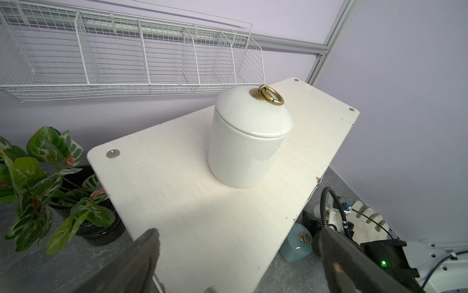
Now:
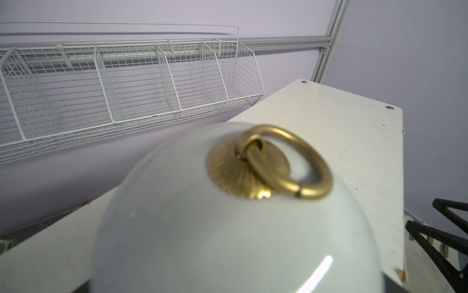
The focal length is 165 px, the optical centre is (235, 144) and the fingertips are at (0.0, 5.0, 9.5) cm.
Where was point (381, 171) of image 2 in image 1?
[328, 141]
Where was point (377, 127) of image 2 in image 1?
[337, 119]
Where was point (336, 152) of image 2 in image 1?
[304, 127]
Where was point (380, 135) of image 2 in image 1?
[336, 124]
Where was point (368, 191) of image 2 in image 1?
[316, 148]
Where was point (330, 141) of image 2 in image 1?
[302, 121]
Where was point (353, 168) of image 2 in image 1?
[312, 137]
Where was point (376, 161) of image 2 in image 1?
[328, 136]
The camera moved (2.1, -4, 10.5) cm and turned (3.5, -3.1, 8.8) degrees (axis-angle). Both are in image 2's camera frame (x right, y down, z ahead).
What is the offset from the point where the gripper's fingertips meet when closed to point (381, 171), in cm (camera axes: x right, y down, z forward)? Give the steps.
In image 1: (328, 141)
Lens distortion: small
With the camera's turn undone = (328, 141) rotated by (-3.5, 3.1, -8.8) degrees = (339, 136)
Parallax in x = 339 - 381 = -42 px
Pixels from centre = 339 - 235 = 104 px
Depth = (focal length · move right - pixels from centre · move ahead) / parallax = (165 · 2.1 - 104 · 10.5) / (-42) = (346.5 - 1092) / (-42) = -745.5 / (-42) = 17.8 cm
Right of the camera ≈ 15.7 cm
Down from the camera ≈ 2.7 cm
Offset = (right, down, depth) - fingertips = (15.7, 2.7, 17.8) - (0.0, 5.0, 9.5) = (15.7, -2.3, 8.3) cm
Between the fingers? no
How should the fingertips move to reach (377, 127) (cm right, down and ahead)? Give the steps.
In image 1: (337, 119)
Lens distortion: small
With the camera's turn undone = (337, 119) rotated by (-3.5, 3.1, -8.8) degrees = (344, 112)
Parallax in x = 344 - 377 = -33 px
Pixels from centre = 344 - 235 = 109 px
Depth = (focal length · move right - pixels from centre · move ahead) / parallax = (165 · 2.1 - 109 · 10.5) / (-33) = (346.5 - 1144.5) / (-33) = -798 / (-33) = 24.2 cm
Right of the camera = (x - centre x) · depth / focal length = (377 - 235) · 24.2 / 165 = 20.8 cm
Down from the camera = (y - centre y) · depth / focal length = (127 - 144) · 24.2 / 165 = -2.5 cm
Offset = (right, down, depth) - fingertips = (20.8, -2.5, 24.2) - (0.0, 5.0, 9.5) = (20.8, -7.5, 14.7) cm
Between the fingers? no
